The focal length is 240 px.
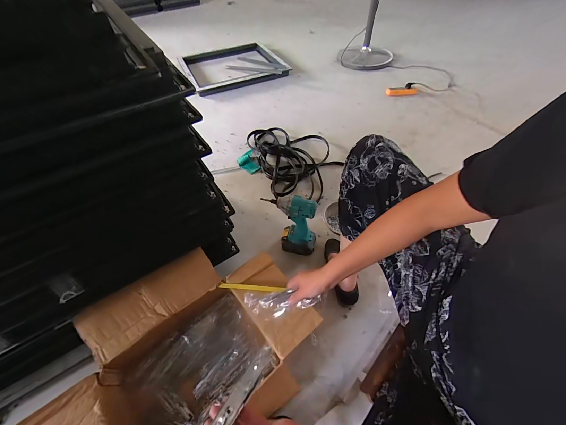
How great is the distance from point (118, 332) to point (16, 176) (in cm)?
44.4

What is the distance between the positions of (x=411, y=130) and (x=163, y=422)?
165.0cm

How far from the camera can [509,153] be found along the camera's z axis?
0.287 meters

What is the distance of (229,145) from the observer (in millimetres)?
1404

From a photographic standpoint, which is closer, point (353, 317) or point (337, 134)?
point (353, 317)

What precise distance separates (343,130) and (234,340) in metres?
1.228

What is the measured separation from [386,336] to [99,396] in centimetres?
74.2

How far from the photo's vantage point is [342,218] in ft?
2.189

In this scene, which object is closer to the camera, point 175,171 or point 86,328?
point 175,171

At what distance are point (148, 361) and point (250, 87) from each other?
1752 millimetres

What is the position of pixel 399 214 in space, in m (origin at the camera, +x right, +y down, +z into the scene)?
(0.210, 0.004, 0.440)

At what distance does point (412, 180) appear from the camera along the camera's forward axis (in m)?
0.522

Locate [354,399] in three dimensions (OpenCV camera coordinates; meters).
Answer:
(0.189, 0.492, 0.643)

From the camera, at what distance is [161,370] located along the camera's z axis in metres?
0.662

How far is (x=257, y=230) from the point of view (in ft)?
3.365

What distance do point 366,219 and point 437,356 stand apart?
299 mm

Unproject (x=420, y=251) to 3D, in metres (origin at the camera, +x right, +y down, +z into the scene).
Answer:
(0.269, 0.076, 0.479)

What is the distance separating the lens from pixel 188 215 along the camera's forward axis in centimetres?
58.7

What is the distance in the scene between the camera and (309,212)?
0.758 m

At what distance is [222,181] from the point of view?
1.210 metres

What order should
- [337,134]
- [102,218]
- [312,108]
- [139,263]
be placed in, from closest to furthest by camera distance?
[102,218] < [139,263] < [337,134] < [312,108]

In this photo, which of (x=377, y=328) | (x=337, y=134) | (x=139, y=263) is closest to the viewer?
(x=139, y=263)
